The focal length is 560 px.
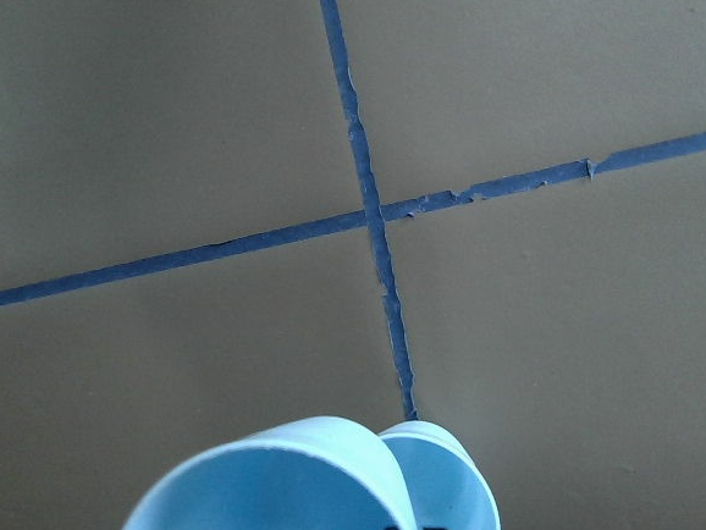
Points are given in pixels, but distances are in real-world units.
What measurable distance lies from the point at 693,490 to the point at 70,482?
0.363 metres

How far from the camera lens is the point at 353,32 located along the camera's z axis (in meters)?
0.348

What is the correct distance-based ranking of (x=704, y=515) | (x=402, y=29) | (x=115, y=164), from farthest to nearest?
1. (x=115, y=164)
2. (x=402, y=29)
3. (x=704, y=515)

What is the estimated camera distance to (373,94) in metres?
0.343

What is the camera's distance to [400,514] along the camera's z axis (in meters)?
0.184

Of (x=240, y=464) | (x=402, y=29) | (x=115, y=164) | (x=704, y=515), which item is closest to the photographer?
(x=240, y=464)

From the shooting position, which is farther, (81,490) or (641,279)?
(81,490)

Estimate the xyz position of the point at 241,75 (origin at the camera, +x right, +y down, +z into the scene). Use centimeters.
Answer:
(-7.1, -12.1, 35.9)

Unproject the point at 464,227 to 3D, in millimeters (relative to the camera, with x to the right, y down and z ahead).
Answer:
(65, -22, 327)

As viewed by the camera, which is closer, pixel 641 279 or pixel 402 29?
pixel 641 279

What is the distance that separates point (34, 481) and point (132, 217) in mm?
177

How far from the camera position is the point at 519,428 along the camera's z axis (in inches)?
12.36

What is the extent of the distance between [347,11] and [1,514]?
385 mm

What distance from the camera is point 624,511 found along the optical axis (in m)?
0.301

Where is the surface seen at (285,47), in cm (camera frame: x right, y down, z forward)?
(-4.3, -13.7, 35.5)

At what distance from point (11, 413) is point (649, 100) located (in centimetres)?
43.4

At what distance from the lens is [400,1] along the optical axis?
34.4cm

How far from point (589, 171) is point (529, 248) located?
0.055 m

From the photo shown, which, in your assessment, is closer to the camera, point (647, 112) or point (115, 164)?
point (647, 112)

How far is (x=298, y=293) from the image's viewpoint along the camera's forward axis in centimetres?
34.2

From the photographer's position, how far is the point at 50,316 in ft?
1.211

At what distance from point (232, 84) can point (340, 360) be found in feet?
0.610

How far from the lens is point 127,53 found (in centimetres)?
37.4
